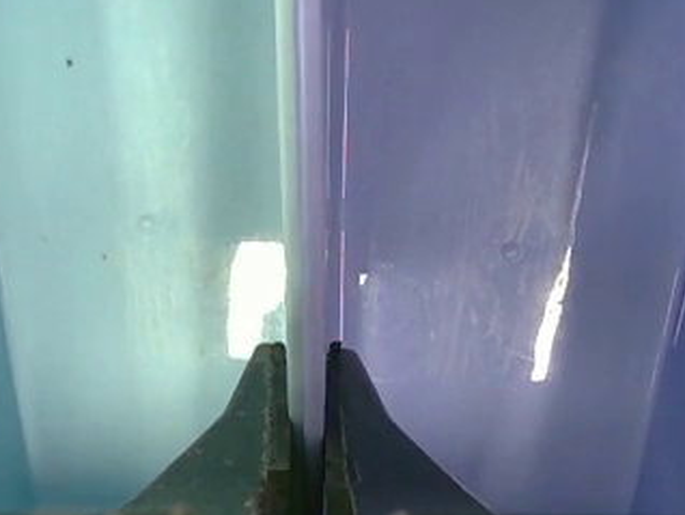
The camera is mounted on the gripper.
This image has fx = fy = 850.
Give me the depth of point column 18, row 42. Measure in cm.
The camera is 15.8 centimeters from point column 18, row 42.
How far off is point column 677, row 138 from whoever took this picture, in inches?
Its depth is about 6.4 inches.
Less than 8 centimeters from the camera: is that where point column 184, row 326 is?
No
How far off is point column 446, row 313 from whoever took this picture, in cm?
About 18.1 centimeters.
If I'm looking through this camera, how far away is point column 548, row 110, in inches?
About 6.3 inches from the camera.
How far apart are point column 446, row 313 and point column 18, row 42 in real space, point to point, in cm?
Around 10.2 centimeters.
